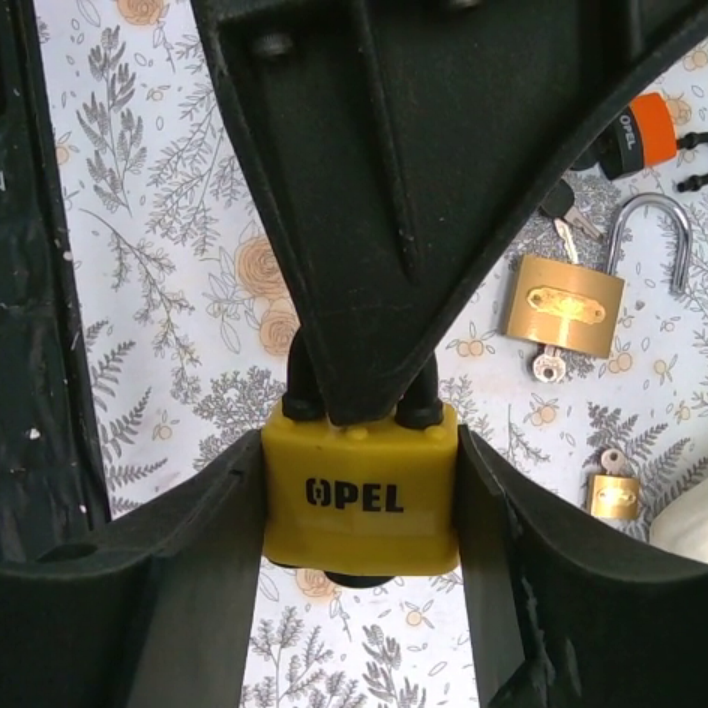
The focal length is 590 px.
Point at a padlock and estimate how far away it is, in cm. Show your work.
Pixel: (615, 494)
Edges: (613, 517), (617, 450)
Size in pixels = √((617 − 613)² + (517 − 450)²) = 67 px
True size ≈ 4.1 cm
Depth = focal length × true size ÷ size in pixels = 590 × 4.1 ÷ 67 = 36.1 cm
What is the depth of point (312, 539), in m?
0.134
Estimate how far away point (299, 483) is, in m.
0.131
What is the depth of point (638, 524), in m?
0.370
